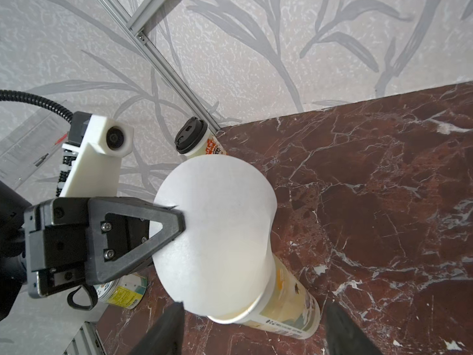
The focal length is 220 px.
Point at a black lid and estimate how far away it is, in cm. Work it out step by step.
Pixel: (189, 136)
Endpoints: (177, 151), (202, 120)
Size in the image = sqrt((202 - 177)**2 + (151 - 120)**2) = 40 px
True size ~ 8.5 cm
Distance = focal length * true size / size in the image = 220 * 8.5 / 40 = 46.8 cm
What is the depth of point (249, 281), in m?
0.17
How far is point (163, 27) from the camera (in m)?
0.63
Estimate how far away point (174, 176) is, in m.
0.19
